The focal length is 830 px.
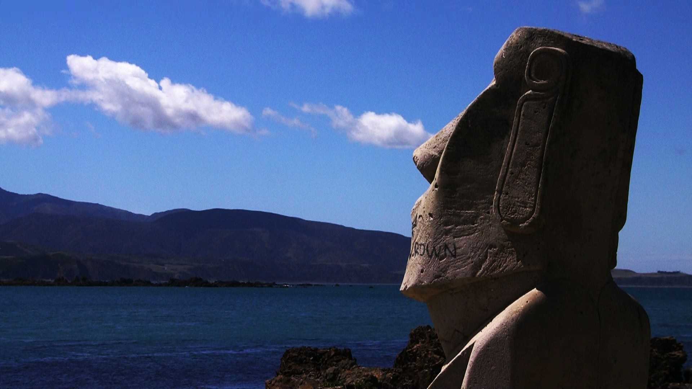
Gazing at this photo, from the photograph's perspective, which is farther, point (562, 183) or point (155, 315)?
point (155, 315)

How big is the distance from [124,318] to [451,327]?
50.4m

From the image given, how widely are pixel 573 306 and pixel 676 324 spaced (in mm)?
50681

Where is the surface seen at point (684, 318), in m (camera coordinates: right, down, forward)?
(24.27, 8.89, 59.53)

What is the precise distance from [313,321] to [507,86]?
47.7m

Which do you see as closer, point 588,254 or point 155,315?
point 588,254

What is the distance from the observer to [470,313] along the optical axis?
5.13 meters

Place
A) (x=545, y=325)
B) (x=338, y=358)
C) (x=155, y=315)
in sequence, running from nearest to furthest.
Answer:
(x=545, y=325)
(x=338, y=358)
(x=155, y=315)

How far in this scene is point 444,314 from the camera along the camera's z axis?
17.4 ft

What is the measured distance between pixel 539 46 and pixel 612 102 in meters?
0.56

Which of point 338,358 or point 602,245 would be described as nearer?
point 602,245

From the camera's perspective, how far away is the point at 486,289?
5023 millimetres

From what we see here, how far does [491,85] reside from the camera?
5.04 m

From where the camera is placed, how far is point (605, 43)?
513 centimetres

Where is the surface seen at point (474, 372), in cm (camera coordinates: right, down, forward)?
(74, 104, 482)

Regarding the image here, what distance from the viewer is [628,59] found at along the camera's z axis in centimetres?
506

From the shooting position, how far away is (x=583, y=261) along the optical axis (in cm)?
497

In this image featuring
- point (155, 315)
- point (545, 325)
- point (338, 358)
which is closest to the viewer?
point (545, 325)

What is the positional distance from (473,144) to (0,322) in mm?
49831

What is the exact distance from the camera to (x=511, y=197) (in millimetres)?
4875

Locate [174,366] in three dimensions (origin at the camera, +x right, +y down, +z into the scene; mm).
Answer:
(-5368, 5402, 26047)

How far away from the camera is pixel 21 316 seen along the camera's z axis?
55.4 metres

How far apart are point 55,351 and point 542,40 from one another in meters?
30.0
